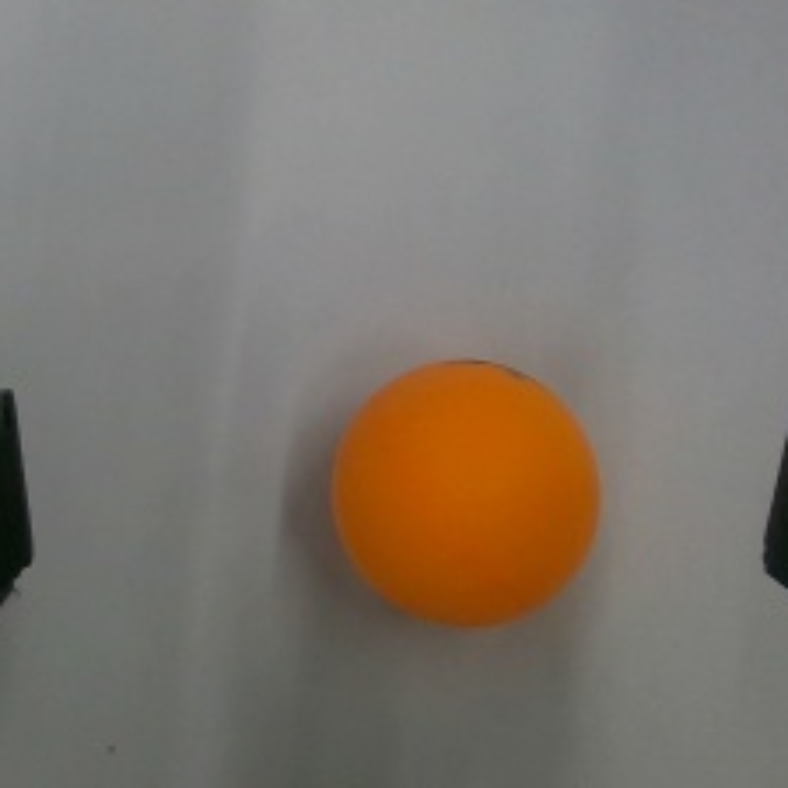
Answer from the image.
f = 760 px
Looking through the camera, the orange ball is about 10.3 centimeters away.
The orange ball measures 3.8 centimeters across.
